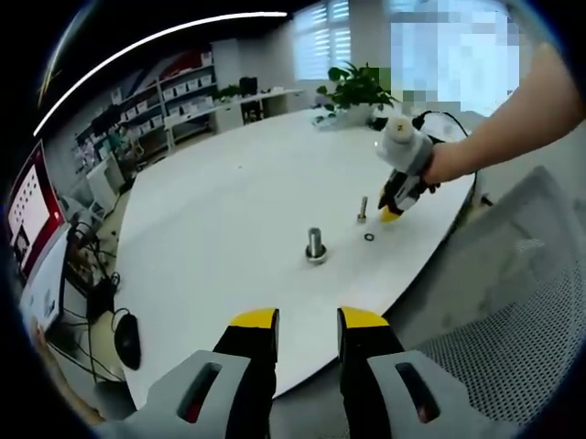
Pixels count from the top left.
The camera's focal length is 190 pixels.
3D dist point x=270, y=69 to point x=403, y=282 (cm)	507.0
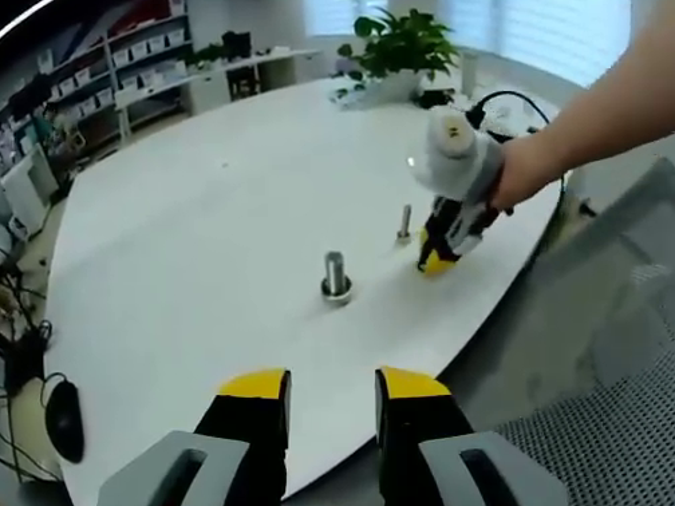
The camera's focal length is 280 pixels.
3D dist point x=161, y=296 to point x=559, y=256 (cm)	61.5
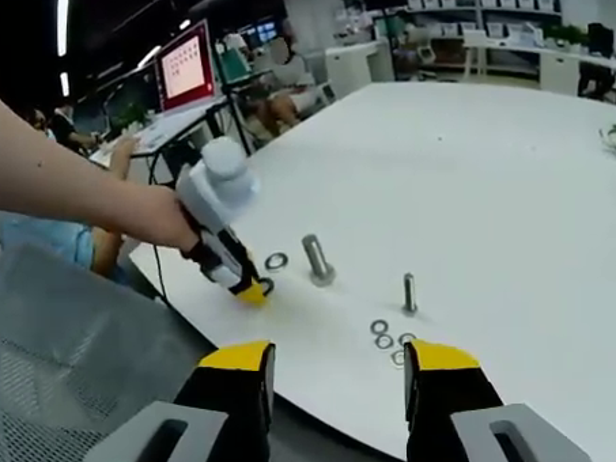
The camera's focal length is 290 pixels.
3D dist point x=393, y=21 to point x=177, y=302 (cm)	413.4
